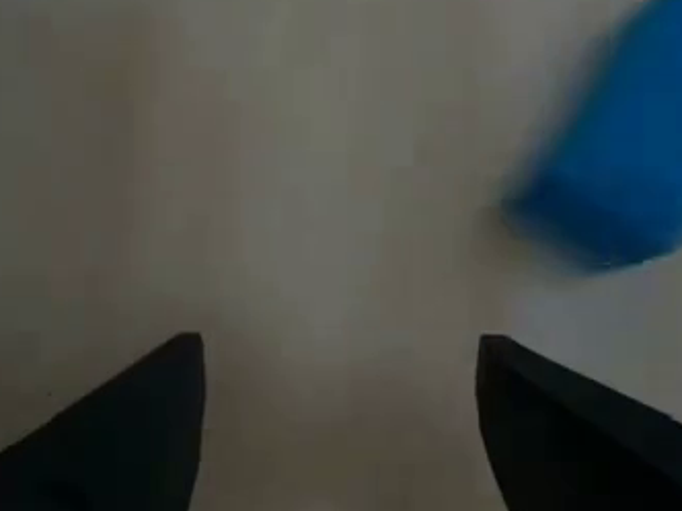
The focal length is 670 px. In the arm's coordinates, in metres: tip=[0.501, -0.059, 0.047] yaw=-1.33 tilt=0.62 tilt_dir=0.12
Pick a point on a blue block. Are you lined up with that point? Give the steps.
Blue block: at (617, 191)
Going straight down, the gripper lands at: (318, 376)
Gap right in the image ≈ 0.059 m
Gap up in the image ≈ 0.036 m
Image right, in the arm's axes = (cos(yaw), sin(yaw)) = (cos(-1.33), sin(-1.33)) = (0.238, -0.971)
Image up, in the arm's axes = (-sin(yaw), cos(yaw)) = (0.971, 0.238)
Move = gap right × image right + gap up × image up = 0.059 × (0.238, -0.971) + 0.036 × (0.971, 0.238) = (0.049, -0.049) m
Goal = tip + move = (0.501, -0.059) + (0.049, -0.049) = (0.550, -0.108) m
Distance to move = √(0.049² + (-0.049)²) = 0.069 m
Lined up (within 0.02 m)? 0.069 ≥ 0.02, so no
